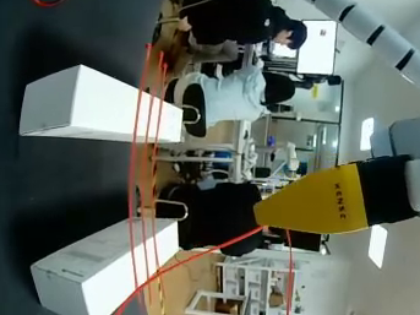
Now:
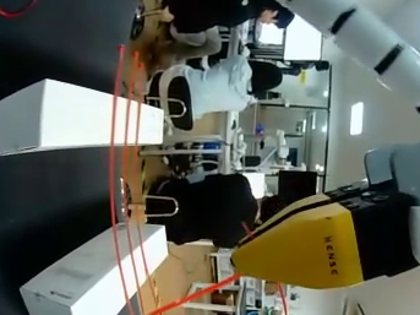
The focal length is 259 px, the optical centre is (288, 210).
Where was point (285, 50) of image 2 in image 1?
[299, 64]
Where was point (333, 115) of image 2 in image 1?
[344, 131]
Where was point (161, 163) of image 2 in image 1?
[172, 170]
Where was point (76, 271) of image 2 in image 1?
[89, 254]
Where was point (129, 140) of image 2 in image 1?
[150, 134]
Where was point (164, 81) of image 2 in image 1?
[180, 88]
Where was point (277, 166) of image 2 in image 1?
[286, 178]
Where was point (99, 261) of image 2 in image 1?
[112, 247]
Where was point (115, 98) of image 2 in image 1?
[140, 92]
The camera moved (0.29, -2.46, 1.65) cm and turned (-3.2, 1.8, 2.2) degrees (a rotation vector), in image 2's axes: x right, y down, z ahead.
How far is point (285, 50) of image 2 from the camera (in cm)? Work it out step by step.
Same point in image 1: (299, 64)
Lens distortion: too large to triangulate
Depth by eye ≈ 207.4 cm
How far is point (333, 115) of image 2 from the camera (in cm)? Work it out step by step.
Same point in image 1: (344, 131)
Lens distortion: too large to triangulate
Depth by eye ≈ 557.9 cm
